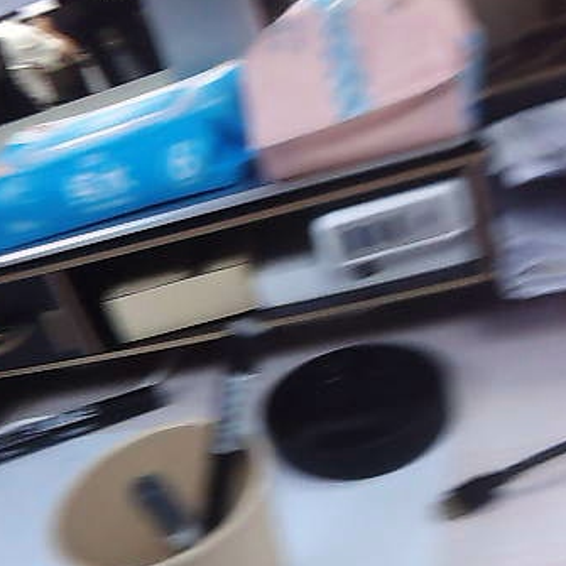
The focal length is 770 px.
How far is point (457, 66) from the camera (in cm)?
36.3
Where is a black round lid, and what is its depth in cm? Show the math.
Location: (357, 409)
Endpoints: (270, 430), (445, 395)
Apparent span = √((445 - 270)² + (430 - 395)²) = 178 px
Physical span ≈ 9.0 cm
Distance from the camera = focal length · physical span / apparent span = 770 · 9.0 / 178 = 38.9 cm
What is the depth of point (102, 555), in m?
0.256
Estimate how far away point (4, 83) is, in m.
0.645
